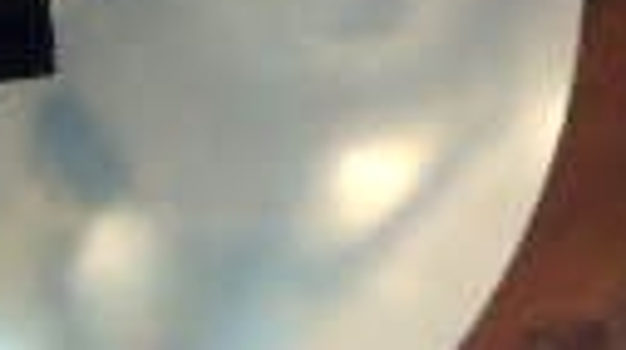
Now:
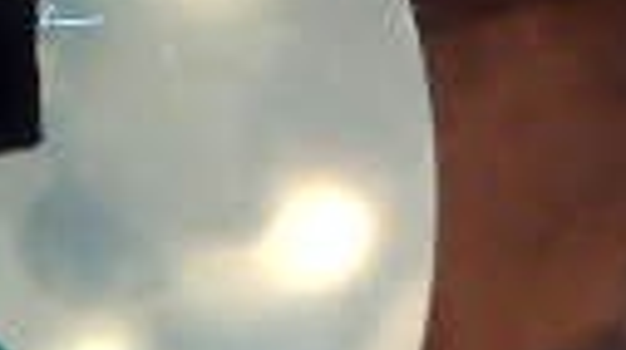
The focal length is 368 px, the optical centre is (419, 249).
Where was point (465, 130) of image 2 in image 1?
hidden
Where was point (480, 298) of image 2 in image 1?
hidden
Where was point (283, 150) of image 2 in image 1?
[420, 86]
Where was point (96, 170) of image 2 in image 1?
[201, 44]
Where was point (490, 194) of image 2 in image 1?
hidden
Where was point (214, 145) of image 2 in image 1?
[349, 58]
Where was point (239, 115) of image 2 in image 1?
[384, 35]
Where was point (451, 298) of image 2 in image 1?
hidden
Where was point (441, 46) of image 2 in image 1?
hidden
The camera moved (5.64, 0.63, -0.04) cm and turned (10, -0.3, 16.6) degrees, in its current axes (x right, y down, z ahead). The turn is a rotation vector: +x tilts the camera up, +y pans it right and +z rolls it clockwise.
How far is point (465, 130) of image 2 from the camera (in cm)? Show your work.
Same point in image 1: hidden, so can't triangulate
Estimated depth ≈ 100.2 cm
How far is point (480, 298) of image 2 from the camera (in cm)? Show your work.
Same point in image 1: hidden, so can't triangulate
Estimated depth ≈ 110.6 cm
